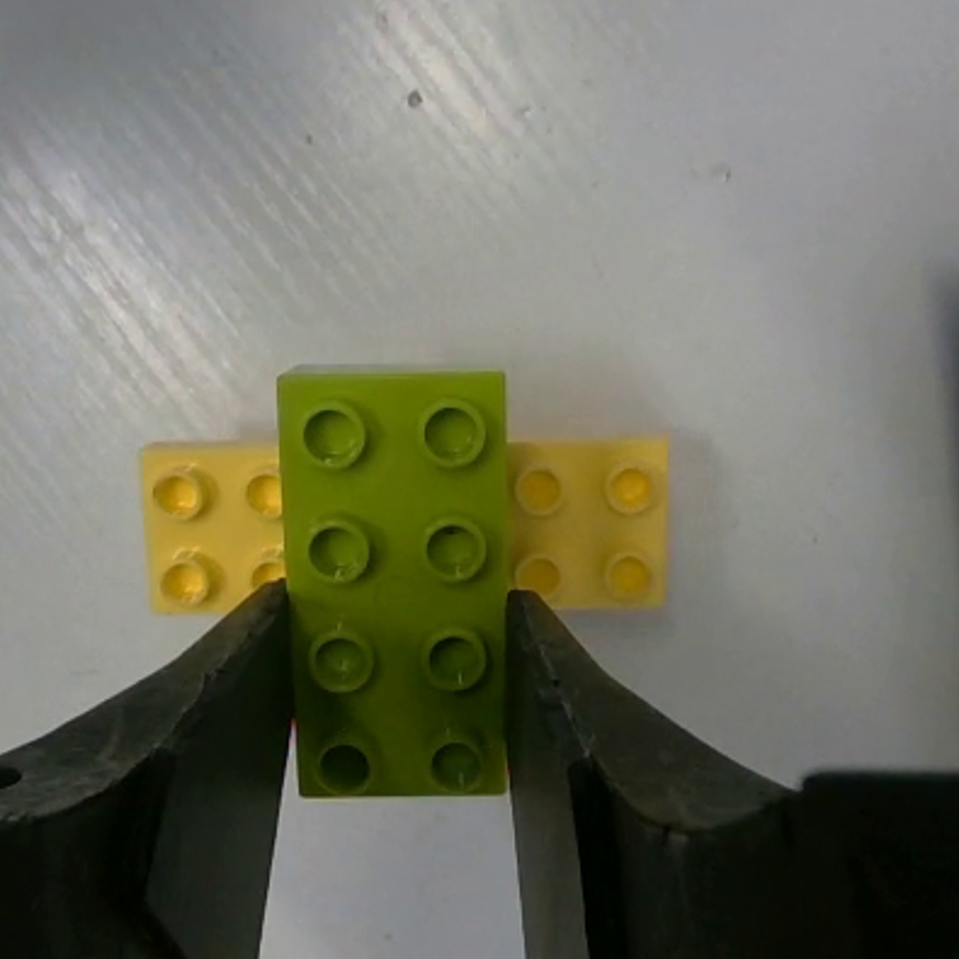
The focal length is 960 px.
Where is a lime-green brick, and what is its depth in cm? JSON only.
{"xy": [392, 457], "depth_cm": 13.7}
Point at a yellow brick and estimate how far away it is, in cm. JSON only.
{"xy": [591, 496], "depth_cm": 16.6}
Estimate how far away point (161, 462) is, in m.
0.168
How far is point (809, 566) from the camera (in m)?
0.202
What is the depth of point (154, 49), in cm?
18.8
